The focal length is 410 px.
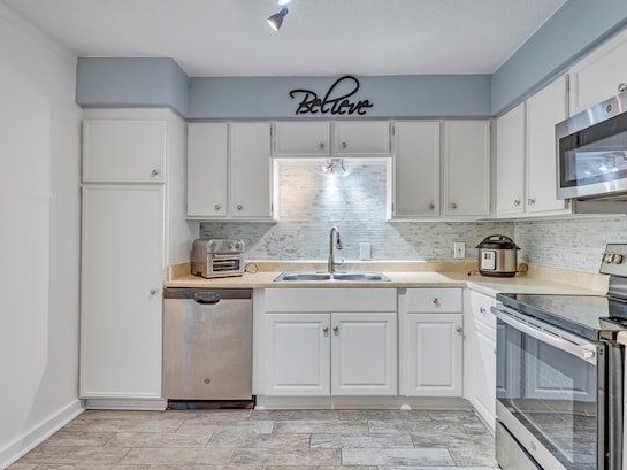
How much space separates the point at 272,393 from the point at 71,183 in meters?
1.87

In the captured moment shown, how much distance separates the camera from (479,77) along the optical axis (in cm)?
290

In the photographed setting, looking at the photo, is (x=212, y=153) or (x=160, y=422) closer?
(x=160, y=422)

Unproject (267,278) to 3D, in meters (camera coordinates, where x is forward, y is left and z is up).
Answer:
(2.88, 0.32, -0.31)

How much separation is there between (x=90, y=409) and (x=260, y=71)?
8.43 feet

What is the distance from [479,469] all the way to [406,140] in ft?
6.89

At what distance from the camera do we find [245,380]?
8.82ft

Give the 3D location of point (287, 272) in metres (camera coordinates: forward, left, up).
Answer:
(3.22, 0.21, -0.30)

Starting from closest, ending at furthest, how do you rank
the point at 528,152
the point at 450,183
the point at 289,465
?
the point at 289,465, the point at 528,152, the point at 450,183

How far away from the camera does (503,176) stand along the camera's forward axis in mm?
2766

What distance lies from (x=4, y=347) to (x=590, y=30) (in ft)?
10.4

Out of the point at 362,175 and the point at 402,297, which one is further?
the point at 362,175

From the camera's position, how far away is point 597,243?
2236mm

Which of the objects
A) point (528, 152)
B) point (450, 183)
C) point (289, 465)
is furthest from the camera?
point (450, 183)

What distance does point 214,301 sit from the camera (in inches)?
107

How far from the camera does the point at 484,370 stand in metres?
2.37

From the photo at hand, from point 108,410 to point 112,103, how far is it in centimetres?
203

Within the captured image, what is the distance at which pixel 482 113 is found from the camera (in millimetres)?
2893

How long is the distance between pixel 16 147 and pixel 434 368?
2.73 metres

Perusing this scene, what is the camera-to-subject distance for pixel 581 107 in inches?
75.3

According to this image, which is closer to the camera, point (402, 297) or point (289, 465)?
point (289, 465)

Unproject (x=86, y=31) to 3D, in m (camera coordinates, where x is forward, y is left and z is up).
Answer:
(2.38, 1.31, 1.18)

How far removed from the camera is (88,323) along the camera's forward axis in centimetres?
271
